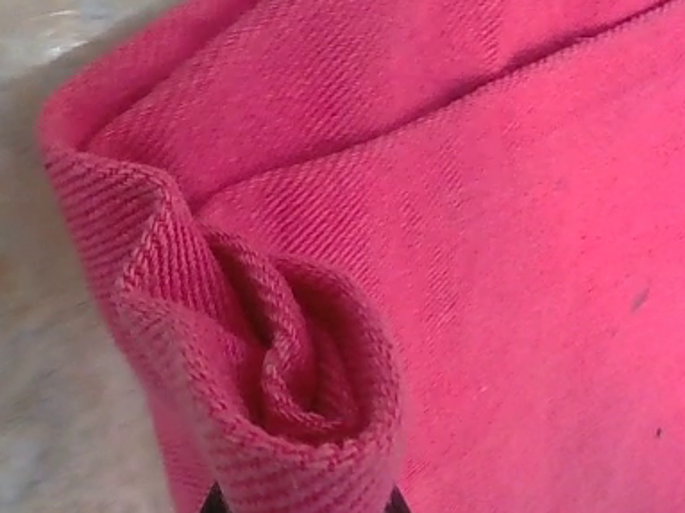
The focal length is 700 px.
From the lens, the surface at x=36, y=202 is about 4in away.
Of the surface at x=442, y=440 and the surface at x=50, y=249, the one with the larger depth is the surface at x=442, y=440.
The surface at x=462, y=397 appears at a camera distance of 7in.
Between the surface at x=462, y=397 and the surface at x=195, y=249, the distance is 4in.
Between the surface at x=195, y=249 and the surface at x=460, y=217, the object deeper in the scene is the surface at x=460, y=217.
